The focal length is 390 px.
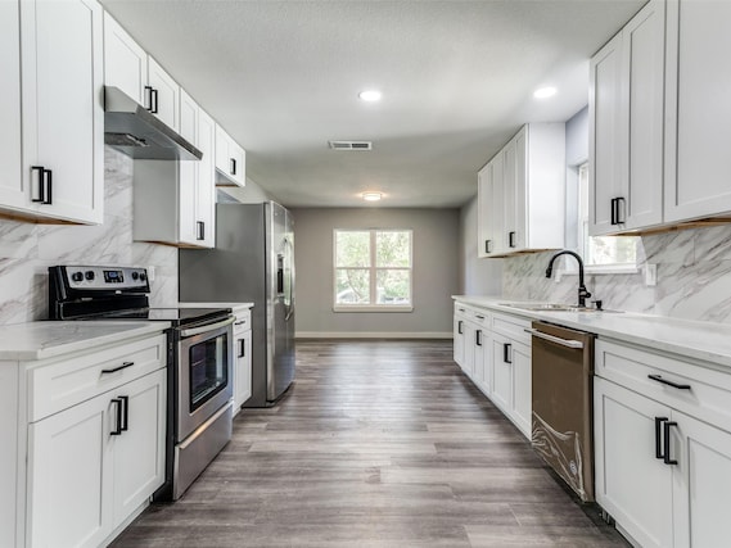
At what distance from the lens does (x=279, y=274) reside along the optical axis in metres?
3.74

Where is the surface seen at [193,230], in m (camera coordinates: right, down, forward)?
(-1.30, -0.33, 2.98)

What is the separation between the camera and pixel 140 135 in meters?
2.20

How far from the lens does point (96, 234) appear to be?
7.75 feet

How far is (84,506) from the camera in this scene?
4.75 feet

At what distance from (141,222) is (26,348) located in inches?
66.4

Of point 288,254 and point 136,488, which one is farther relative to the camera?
point 288,254

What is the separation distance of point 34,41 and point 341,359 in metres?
4.45

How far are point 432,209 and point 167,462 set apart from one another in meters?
6.22

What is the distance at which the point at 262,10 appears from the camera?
194 centimetres

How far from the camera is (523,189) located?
3.35 meters

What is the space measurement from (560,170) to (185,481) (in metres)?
3.52

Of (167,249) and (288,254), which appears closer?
(167,249)

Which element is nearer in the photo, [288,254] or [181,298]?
[181,298]

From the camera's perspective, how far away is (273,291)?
11.6 feet

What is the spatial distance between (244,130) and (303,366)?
293cm

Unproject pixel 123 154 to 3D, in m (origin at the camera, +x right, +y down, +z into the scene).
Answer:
(-1.58, -0.78, 2.60)

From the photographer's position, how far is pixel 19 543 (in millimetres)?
1233

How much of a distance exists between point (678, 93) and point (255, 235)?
9.90 ft

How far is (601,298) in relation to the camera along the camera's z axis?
8.86 ft

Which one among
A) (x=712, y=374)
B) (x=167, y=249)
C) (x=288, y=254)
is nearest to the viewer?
(x=712, y=374)

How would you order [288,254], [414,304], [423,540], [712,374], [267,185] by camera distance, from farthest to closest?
[414,304], [267,185], [288,254], [423,540], [712,374]

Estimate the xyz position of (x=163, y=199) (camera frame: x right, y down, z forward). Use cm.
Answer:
(-139, -52, 274)
